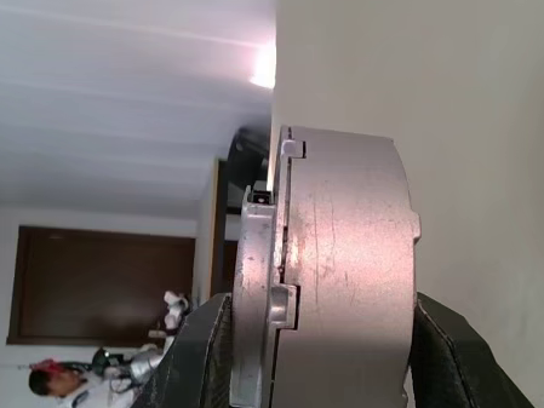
Q1. The lid at (345,250) is how far from pixel (215,303), in cm?
A1. Around 2.9 centimetres.

Q2. camera to the lid at (345,250) distance pls
(in cm)
A2. The camera is 8.9 centimetres from the lid at (345,250).

Q3. For pixel (184,397) and pixel (215,303), which is farther from the camera?
A3. Pixel (215,303) sits farther back.

